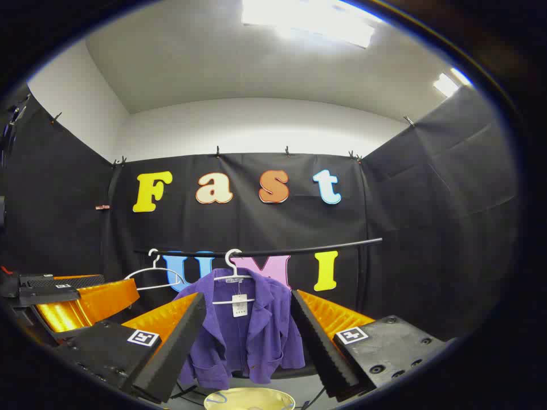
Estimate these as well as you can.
* **the point at (258, 121) depth from viewpoint (centimetres):** 185
* **measured depth of the jacket at (245, 336) (centimetres):** 43
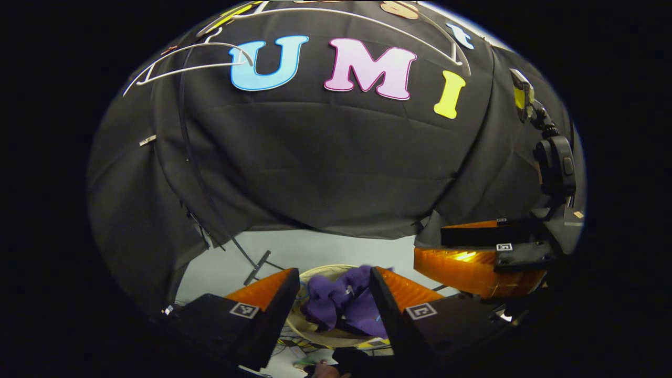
* **the point at (259, 266) depth from viewpoint (centimetres):** 89
* **measured depth of the point at (414, 241) (centimetres):** 93
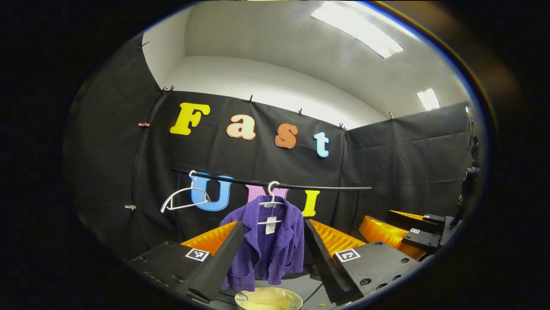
* **the purple jacket at (266, 245) depth from viewpoint (centimetres):** 47
* **measured depth of the paper tag at (270, 225) (centimetres):** 49
